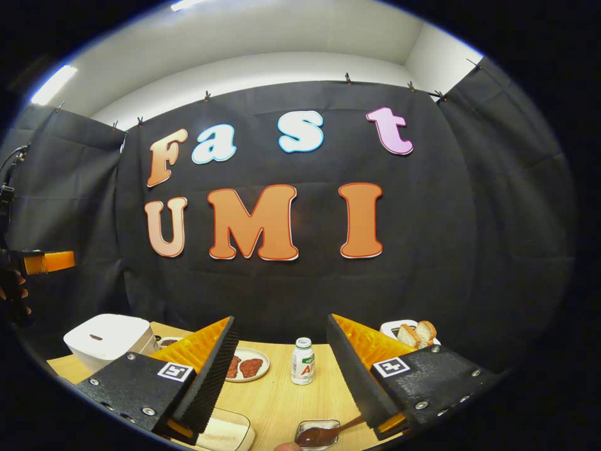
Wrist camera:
What's the distance from my viewpoint to pixel (325, 254)? In centimetres, please.
67.5 centimetres
How much distance separates the camera from pixel (216, 242)? In centimetres, please.
71.3 centimetres
Measure the straight-line distance from pixel (333, 304) to pixel (392, 361). In centimetres, please.
64.6 centimetres
Looking at this photo, what's the depth of pixel (232, 198)? In centimetres, please.
71.5 centimetres
How far does the camera sit from pixel (333, 304)? In centimetres, please.
66.0 centimetres
Do you think pixel (392, 361) or pixel (445, 200) is closer to the camera?
pixel (392, 361)
